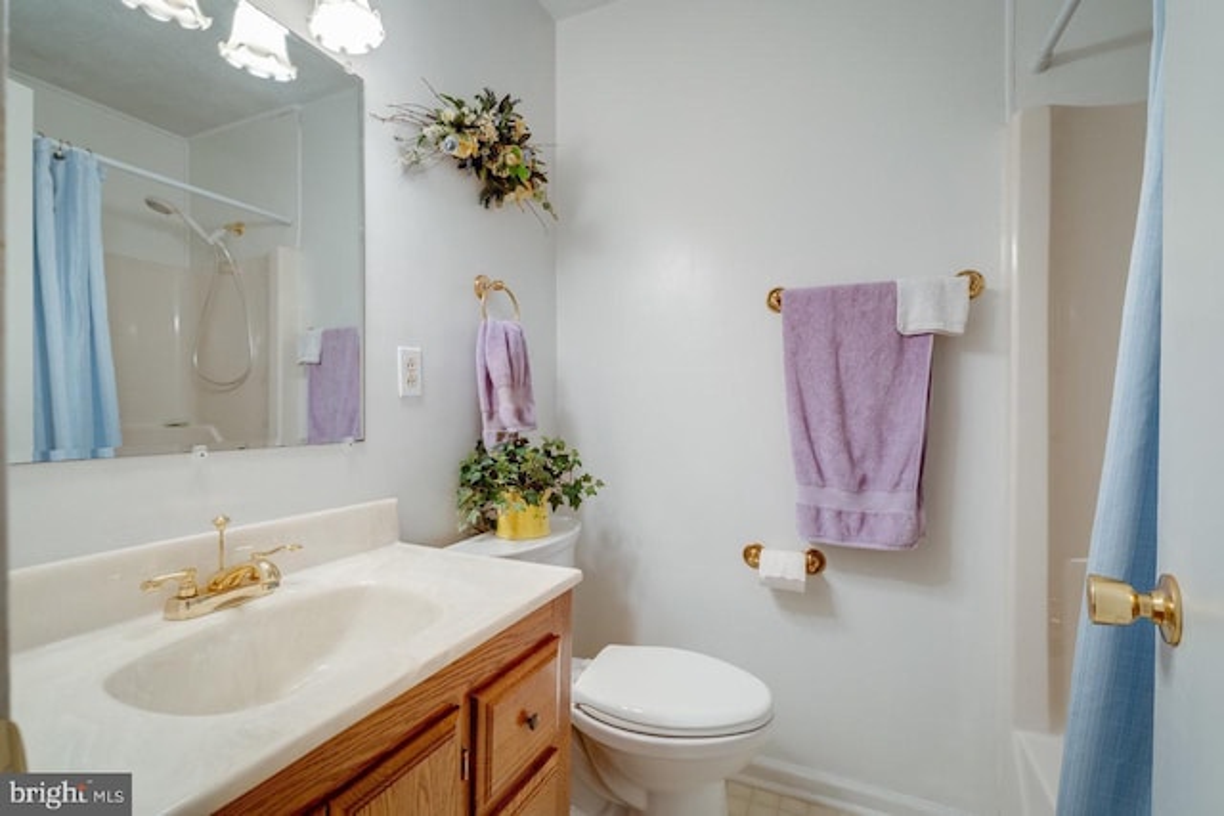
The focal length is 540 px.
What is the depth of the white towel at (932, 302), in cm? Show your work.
Edge pixels: (896, 305), (969, 305)
Actual span ≈ 18.6 cm
Span in pixels = 969 - 896 = 73 px
Depth = focal length * actual span / span in pixels = 540 * 18.6 / 73 = 137.6 cm
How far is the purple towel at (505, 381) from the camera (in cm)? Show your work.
Edge pixels: (496, 318), (509, 434)
Actual span ≈ 31.9 cm
Span in pixels = sqrt((509 - 496)^2 + (434 - 318)^2) = 117 px
Depth = focal length * actual span / span in pixels = 540 * 31.9 / 117 = 147.2 cm
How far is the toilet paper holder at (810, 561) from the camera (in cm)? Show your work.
Edge pixels: (742, 555), (826, 562)
Actual span ≈ 24.4 cm
Span in pixels = sqrt((826 - 742)^2 + (562 - 555)^2) = 84 px
Depth = focal length * actual span / span in pixels = 540 * 24.4 / 84 = 156.9 cm
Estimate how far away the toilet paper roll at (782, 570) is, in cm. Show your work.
Edge pixels: (757, 570), (806, 570)
Actual span ≈ 14.1 cm
Span in pixels = 806 - 757 = 49 px
Depth = focal length * actual span / span in pixels = 540 * 14.1 / 49 = 155.4 cm
